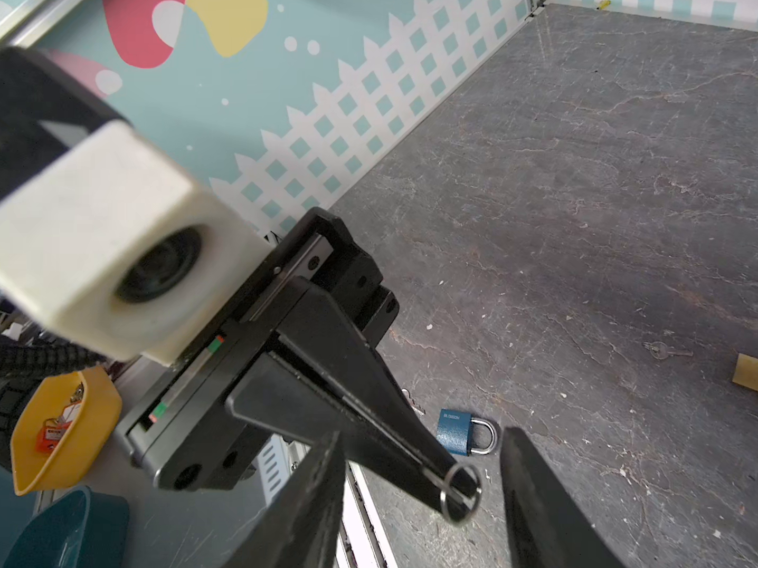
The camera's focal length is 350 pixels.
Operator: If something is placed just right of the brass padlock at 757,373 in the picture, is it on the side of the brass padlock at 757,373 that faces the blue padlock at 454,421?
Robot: no
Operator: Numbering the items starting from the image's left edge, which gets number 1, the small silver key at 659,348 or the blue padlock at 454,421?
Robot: the blue padlock
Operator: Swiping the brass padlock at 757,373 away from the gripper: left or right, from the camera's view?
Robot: right
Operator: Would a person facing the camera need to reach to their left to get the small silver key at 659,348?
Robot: yes
